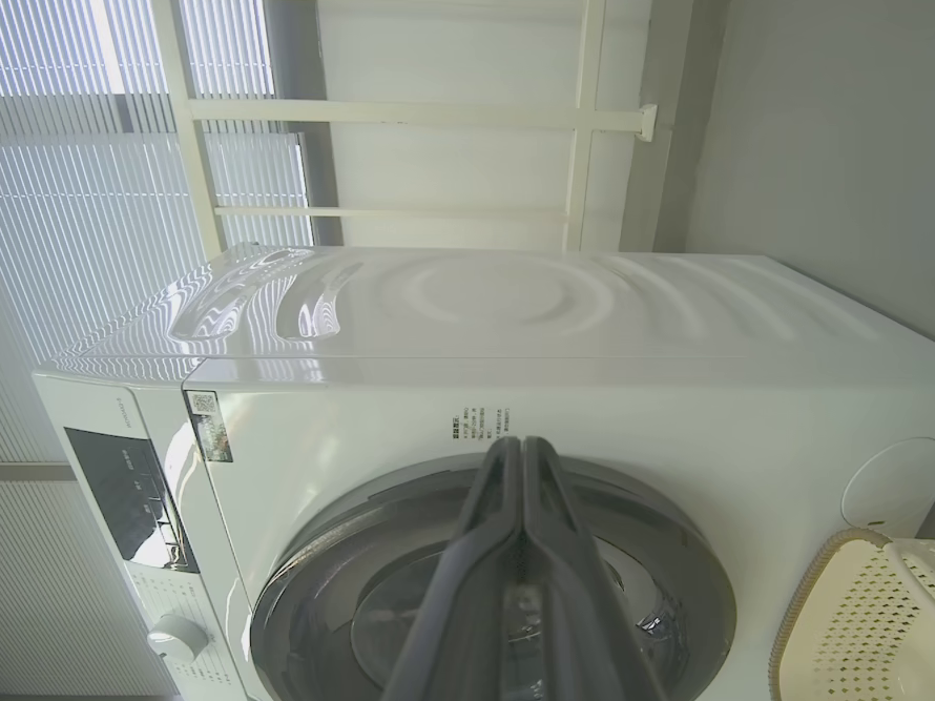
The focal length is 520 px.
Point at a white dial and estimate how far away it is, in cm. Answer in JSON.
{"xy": [179, 640], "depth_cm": 51.0}
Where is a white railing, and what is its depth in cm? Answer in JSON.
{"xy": [585, 120], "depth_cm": 112.1}
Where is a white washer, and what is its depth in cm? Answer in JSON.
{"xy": [314, 370], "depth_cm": 41.5}
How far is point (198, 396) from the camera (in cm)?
39.1
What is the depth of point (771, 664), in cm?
57.1
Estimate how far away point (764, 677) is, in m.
0.600
